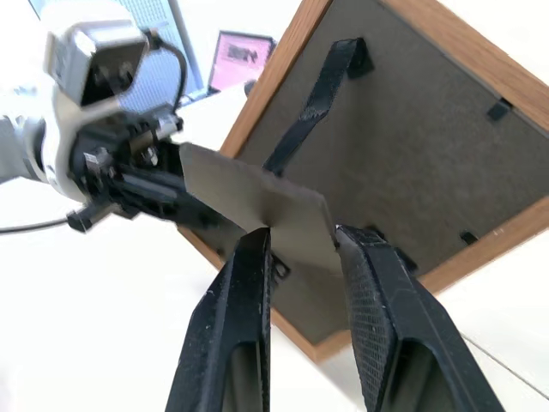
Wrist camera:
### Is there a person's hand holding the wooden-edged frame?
No

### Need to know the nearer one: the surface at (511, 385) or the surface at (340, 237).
The surface at (340, 237) is in front.

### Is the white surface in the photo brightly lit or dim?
Brightly lit, nearly washed out

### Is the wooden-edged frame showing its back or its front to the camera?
Its back

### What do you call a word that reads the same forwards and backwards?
A palindrome

